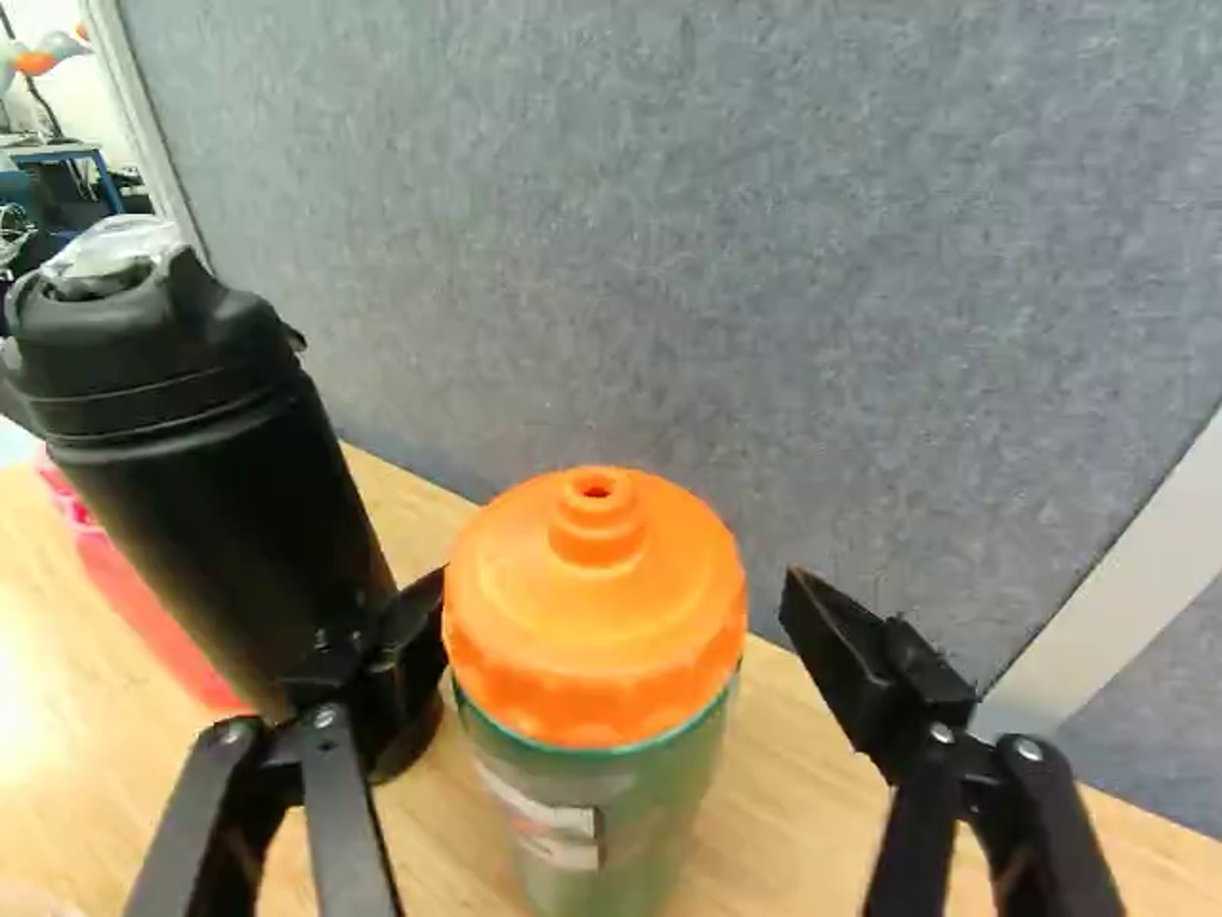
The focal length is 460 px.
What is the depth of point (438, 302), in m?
0.361
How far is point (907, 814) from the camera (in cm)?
9.1
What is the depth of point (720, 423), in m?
0.286
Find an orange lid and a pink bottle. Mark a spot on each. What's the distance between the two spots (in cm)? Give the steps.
Orange lid: pixel (596, 612), depth: about 8.8 cm
Pink bottle: pixel (107, 568), depth: about 19.5 cm
Gap across the image: about 22.5 cm
Depth gap = 19.5 - 8.8 = 10.7 cm
Distance = sqrt(gap across the image^2 + depth gap^2) = sqrt(22.5^2 + 10.7^2) = 24.9 cm
